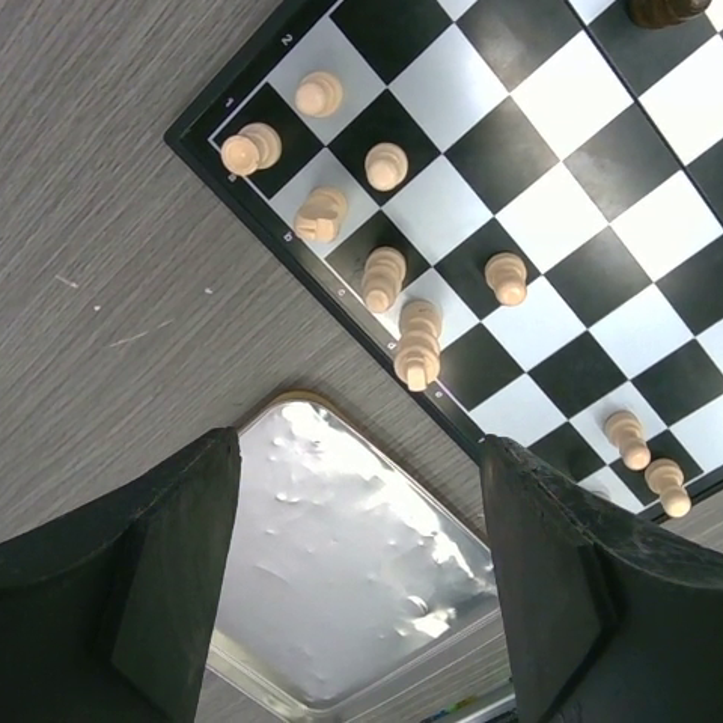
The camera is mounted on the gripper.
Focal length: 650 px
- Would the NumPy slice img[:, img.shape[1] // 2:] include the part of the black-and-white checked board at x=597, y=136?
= yes
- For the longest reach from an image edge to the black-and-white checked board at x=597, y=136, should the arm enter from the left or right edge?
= left
